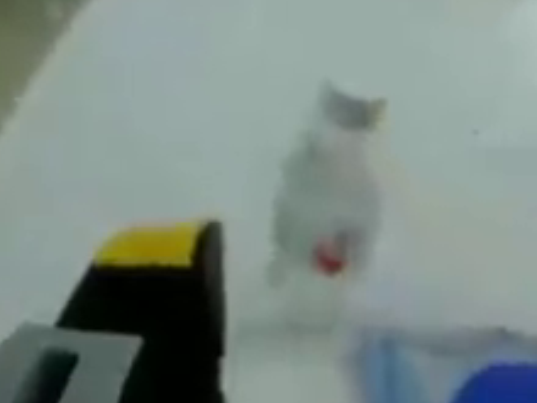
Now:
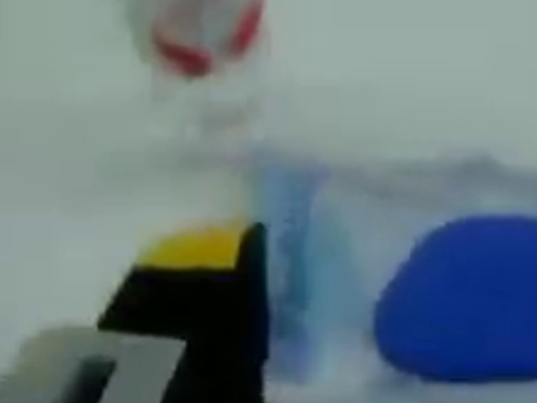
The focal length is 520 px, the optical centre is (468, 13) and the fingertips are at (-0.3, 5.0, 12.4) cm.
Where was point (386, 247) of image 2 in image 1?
[446, 384]
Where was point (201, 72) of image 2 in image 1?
[334, 271]
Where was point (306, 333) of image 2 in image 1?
out of view
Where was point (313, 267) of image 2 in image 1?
[402, 395]
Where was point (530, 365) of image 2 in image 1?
out of view
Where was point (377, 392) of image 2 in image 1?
out of view
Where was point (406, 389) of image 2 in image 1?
out of view
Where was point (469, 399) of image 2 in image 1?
out of view
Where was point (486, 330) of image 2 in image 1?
out of view
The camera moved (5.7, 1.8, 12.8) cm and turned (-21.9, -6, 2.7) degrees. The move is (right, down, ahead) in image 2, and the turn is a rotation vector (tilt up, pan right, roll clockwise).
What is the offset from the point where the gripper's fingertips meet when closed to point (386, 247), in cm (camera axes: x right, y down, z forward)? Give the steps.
In image 1: (446, 384)
Lens distortion: large, but it mostly cancels out here
Without the rotation = (446, 384) rotated by (21.9, 6, -2.7) degrees = (511, 139)
Shift in x = 511 - 386 = 125 px
Pixels from centre = 511 - 468 = 43 px
Depth = (focal length * move right - pixels from centre * move ahead) / shift = (520 * 5.7 - 43 * 12.8) / 125 = (2964 - 550.4) / 125 = 2413.6 / 125 = 19.3 cm
Right of the camera ~ -3.3 cm
Down from the camera ~ 9.5 cm
From the fingertips = (right, down, depth) - fingertips = (-3.3, 9.5, 19.3) - (-0.3, 5.0, 12.4) = (-3.0, 4.5, 6.9) cm
Is that point where the fingertips would close? no
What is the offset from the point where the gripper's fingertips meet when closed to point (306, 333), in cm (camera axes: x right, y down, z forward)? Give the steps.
In image 1: out of view, so can't triangulate
Estimated depth ~ 15.3 cm
Right of the camera ~ -5.8 cm
Down from the camera ~ 11.4 cm
From the fingertips = (right, down, depth) - fingertips = (-5.8, 11.4, 15.3) - (-0.3, 5.0, 12.4) = (-5.5, 6.4, 2.9) cm
Is that point where the fingertips would close? no
